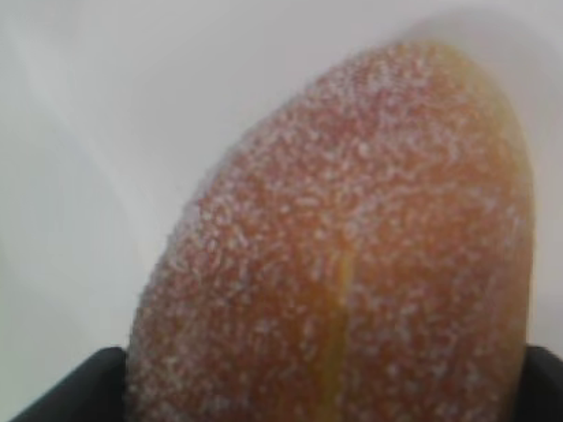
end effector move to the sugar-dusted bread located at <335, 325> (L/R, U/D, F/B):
right 1 millimeter; up 29 millimeters; back 25 millimeters
